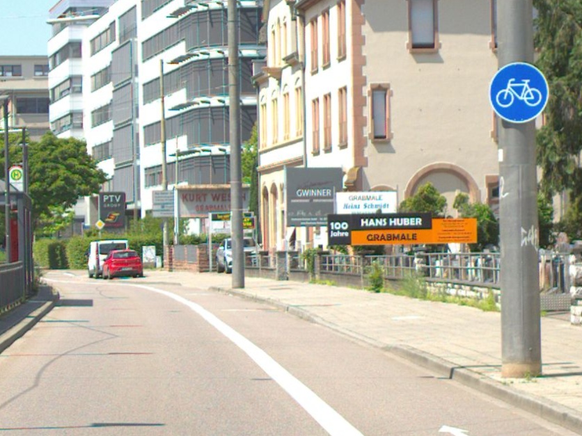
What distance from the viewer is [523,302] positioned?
42088mm

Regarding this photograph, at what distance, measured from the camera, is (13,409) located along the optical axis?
21.4 m

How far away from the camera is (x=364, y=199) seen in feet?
259

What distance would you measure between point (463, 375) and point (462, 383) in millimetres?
1083

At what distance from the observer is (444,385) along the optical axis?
2539 cm

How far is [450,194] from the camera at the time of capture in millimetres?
77460

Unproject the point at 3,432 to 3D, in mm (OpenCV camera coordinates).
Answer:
(-2277, 1687, 18799)

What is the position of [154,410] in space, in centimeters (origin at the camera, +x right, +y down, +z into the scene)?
(-122, 172, 2131)

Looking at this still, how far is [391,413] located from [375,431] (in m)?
1.91

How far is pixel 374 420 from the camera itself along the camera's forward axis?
20.5m

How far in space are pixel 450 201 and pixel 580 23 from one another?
27745 mm

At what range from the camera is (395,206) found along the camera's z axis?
78.9 meters

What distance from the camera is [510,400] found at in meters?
23.3

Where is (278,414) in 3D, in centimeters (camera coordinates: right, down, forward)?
(-11, 172, 2100)

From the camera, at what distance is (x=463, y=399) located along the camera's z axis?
23.1m

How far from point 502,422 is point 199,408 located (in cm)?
309
